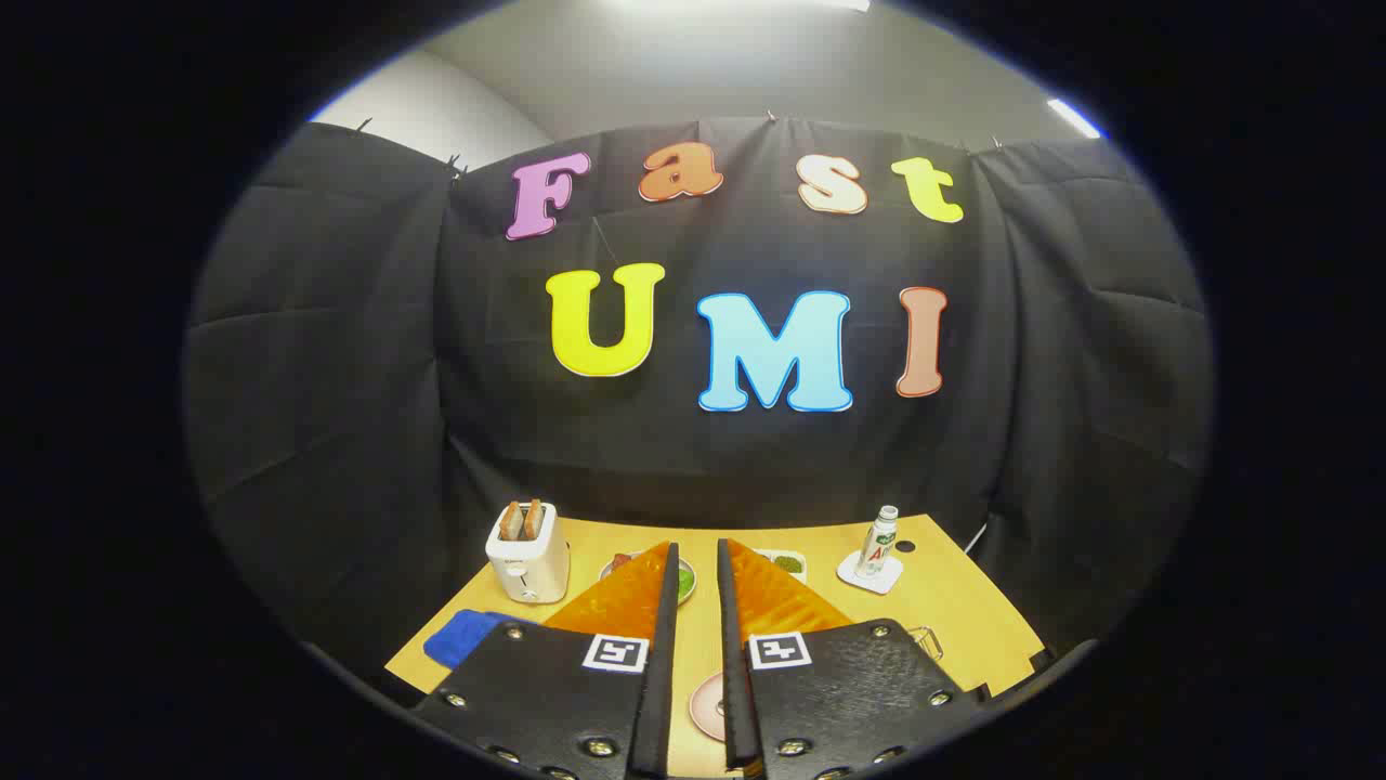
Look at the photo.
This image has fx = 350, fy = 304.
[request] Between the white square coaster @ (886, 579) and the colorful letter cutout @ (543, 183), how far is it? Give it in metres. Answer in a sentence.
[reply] The distance from the colorful letter cutout @ (543, 183) to the white square coaster @ (886, 579) is 1.363 m.
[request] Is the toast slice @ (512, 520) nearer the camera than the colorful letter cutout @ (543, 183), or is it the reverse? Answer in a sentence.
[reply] Of the toast slice @ (512, 520) and the colorful letter cutout @ (543, 183), the camera is closer to the toast slice.
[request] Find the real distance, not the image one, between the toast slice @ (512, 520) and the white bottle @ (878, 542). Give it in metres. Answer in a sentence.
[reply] Taking depth into account, the toast slice @ (512, 520) and the white bottle @ (878, 542) are 0.687 m apart.
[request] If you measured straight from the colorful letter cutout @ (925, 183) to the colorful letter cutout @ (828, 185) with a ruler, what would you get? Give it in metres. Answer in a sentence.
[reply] From the colorful letter cutout @ (925, 183) to the colorful letter cutout @ (828, 185) it is 0.332 m.
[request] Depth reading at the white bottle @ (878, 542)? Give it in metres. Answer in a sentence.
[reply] The white bottle @ (878, 542) sits 0.567 m from the camera.
